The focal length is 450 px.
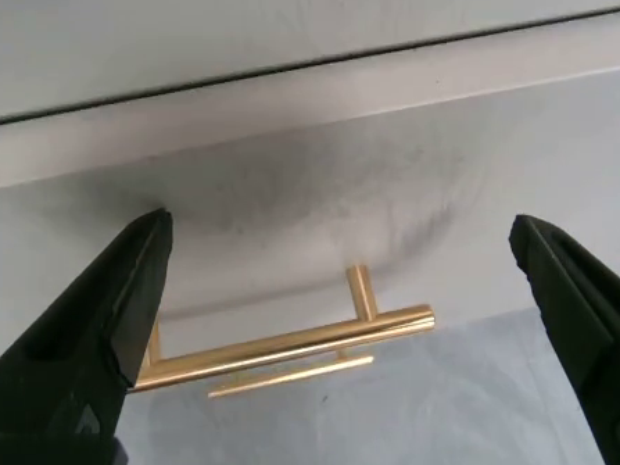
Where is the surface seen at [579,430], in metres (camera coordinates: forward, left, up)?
(0.600, -0.359, -0.266)

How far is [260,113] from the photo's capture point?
0.406ft

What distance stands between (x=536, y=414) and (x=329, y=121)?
633 mm

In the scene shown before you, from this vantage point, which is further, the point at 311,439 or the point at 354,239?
the point at 311,439

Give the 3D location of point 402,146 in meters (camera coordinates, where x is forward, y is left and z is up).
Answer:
(0.147, -0.030, 0.028)

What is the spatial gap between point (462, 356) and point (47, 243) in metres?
0.602

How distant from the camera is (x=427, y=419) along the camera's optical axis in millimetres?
615

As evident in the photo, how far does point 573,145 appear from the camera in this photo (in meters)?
0.170

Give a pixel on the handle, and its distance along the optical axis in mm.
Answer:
(286, 346), 217 mm

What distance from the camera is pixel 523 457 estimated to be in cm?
59.2

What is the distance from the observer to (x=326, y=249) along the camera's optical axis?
203mm

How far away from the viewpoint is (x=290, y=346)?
21.6 cm

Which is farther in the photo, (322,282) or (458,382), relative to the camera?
(458,382)

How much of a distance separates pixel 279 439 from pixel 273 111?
59.1 cm

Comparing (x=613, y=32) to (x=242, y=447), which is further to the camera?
(x=242, y=447)

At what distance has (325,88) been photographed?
0.124 m

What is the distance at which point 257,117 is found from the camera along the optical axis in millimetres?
124

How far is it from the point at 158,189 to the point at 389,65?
0.248ft
